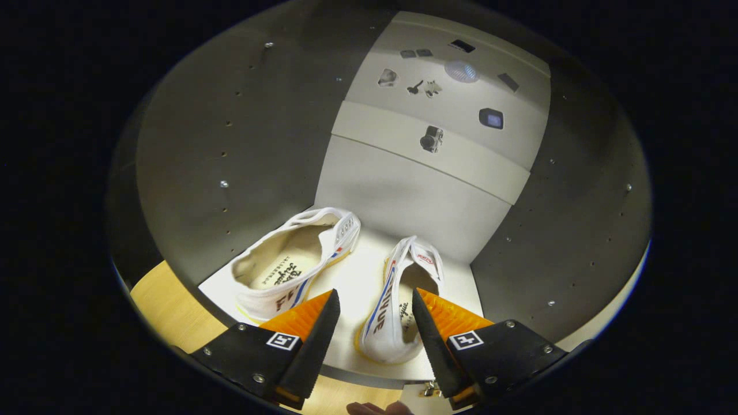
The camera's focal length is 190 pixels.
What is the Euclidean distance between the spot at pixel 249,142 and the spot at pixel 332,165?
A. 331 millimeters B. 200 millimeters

B

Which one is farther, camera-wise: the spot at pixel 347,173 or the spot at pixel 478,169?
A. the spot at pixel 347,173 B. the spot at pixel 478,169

A

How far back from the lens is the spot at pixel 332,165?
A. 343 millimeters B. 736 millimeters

A

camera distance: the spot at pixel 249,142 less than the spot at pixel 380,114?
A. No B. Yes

B

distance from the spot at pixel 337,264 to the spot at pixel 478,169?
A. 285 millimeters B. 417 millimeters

A

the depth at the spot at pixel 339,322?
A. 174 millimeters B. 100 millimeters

A

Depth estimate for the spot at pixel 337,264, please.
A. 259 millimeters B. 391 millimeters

A

